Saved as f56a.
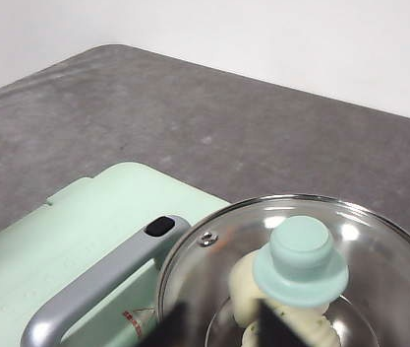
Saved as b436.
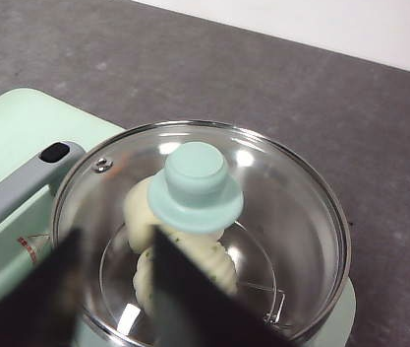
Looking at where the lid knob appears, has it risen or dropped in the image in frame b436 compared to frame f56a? risen
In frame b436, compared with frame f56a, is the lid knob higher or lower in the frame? higher
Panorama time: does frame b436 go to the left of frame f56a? no
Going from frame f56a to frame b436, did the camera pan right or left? right
